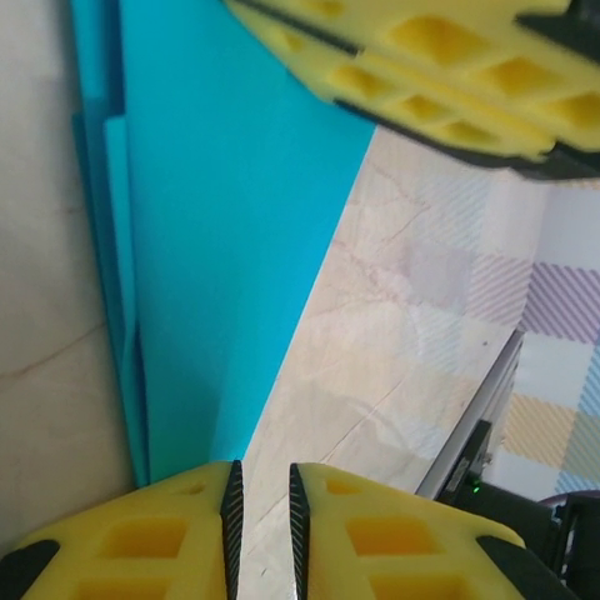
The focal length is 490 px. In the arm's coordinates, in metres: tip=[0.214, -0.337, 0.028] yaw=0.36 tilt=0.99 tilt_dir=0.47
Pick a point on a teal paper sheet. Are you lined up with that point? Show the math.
Teal paper sheet: at (244, 165)
Where the gripper would land if it went straight down: (219, 467)
Offset right in the image ≈ 0.008 m
Offset up in the image ≈ 0.058 m
Image right, in the arm's axes = (cos(yaw), sin(yaw)) = (cos(0.36), sin(0.36)) = (0.936, 0.352)
Image up, in the arm's axes = (-sin(yaw), cos(yaw)) = (-0.352, 0.936)
Move = offset right × image right + offset up × image up = 0.008 × (0.936, 0.352) + 0.058 × (-0.352, 0.936) = (-0.013, 0.057) m
Goal = tip + move = (0.214, -0.337) + (-0.013, 0.057) = (0.201, -0.280) m
Length of the move = √((-0.013)² + 0.057²) = 0.058 m
Lined up (within 0.02 m)? 0.058 ≥ 0.02, so no
